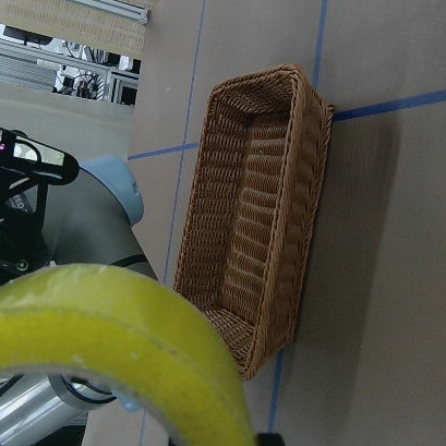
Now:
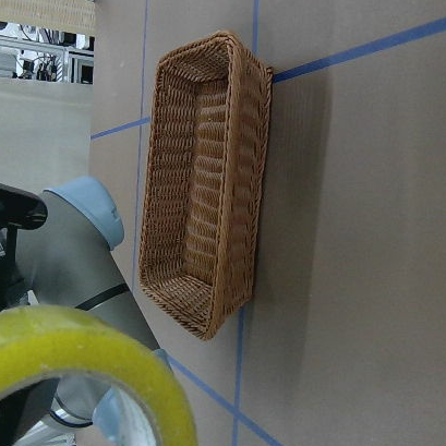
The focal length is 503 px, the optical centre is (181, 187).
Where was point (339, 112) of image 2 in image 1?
[407, 158]
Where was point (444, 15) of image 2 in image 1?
out of view
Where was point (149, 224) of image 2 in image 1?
[188, 251]
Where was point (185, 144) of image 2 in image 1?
[232, 174]
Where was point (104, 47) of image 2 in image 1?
[150, 70]
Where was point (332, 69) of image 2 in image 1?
[402, 112]
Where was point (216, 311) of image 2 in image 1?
[258, 351]
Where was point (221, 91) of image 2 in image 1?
[276, 124]
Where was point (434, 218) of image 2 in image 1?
out of view
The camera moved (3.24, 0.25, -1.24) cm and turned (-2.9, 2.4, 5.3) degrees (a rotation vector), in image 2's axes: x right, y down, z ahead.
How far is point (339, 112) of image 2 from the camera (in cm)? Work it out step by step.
In image 1: (407, 158)
Lens distortion: small
With the camera's turn undone = (407, 158) rotated by (2.9, -2.4, -5.3) degrees = (379, 114)
Disparity in x = 379 - 339 = 40 px
Pixels from centre = 379 - 181 = 198 px
Depth = (focal length × move right - pixels from centre × move ahead) / disparity = (503 × 3.24 - 198 × (-1.24)) / 40 = (1629.72 - (-245.52)) / 40 = 1875.24 / 40 = 46.9 cm
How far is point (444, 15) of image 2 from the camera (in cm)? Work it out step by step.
In image 1: out of view, so can't triangulate
Depth by eye ≈ 37.7 cm
